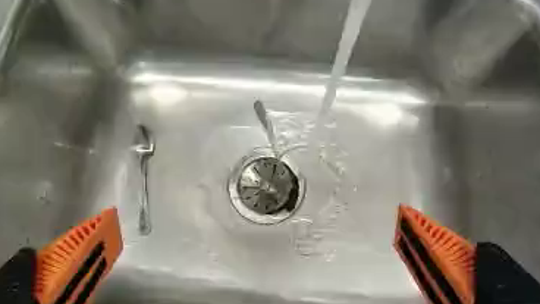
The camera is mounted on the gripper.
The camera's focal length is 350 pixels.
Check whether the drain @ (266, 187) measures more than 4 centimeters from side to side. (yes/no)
yes
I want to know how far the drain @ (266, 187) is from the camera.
approx. 51.8 centimeters
